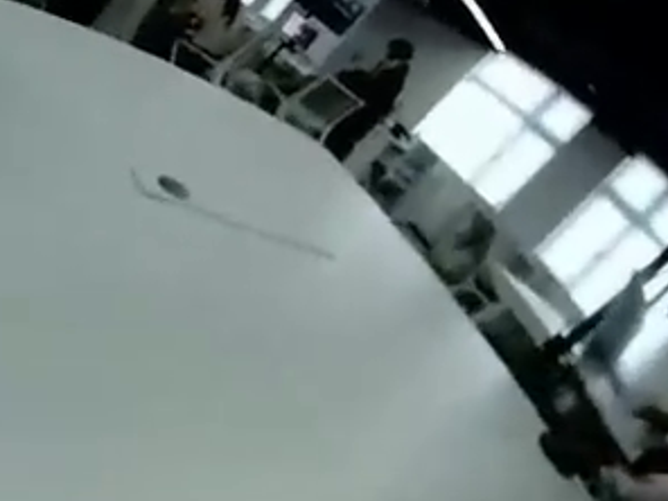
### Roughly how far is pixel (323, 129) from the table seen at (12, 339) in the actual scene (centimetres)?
Around 323.1 cm, point to point.

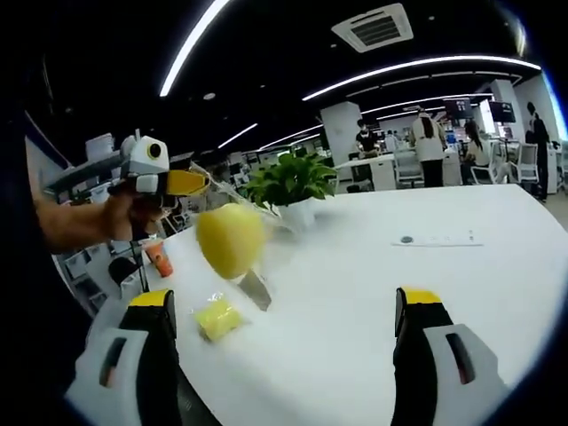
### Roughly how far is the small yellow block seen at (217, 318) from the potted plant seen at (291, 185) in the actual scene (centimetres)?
Around 49.6 cm, point to point.

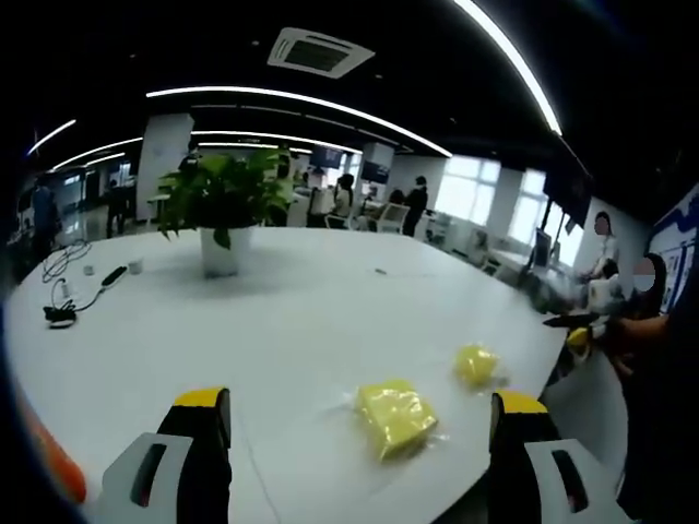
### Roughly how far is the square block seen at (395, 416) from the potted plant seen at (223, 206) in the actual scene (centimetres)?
Around 50.2 cm, point to point.

